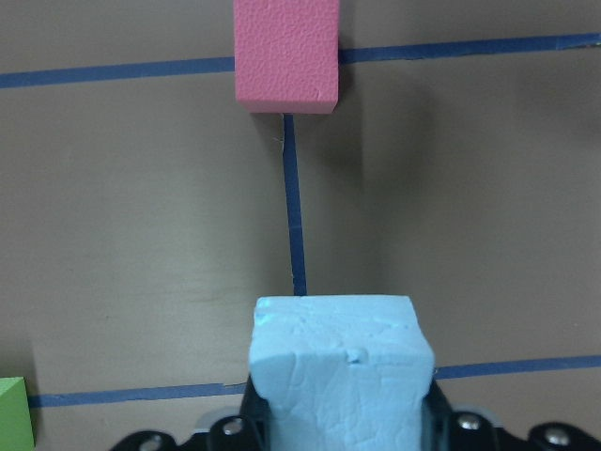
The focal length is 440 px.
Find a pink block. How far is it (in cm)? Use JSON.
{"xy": [286, 38], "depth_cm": 24.4}
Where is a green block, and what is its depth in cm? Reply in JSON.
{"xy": [15, 420], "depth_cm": 31.9}
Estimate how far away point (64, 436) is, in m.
0.340
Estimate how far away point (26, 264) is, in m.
0.321
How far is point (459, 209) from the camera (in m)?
0.319
